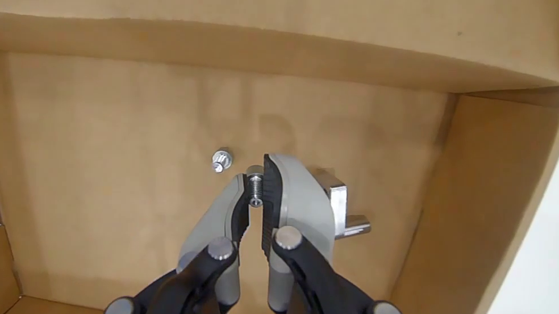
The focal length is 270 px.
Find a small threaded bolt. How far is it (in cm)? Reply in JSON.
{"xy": [255, 172], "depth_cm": 12.8}
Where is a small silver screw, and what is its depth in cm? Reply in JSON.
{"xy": [222, 160], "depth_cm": 16.1}
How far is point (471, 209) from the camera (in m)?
0.134
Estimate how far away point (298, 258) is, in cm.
8.5
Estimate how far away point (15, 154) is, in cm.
17.5
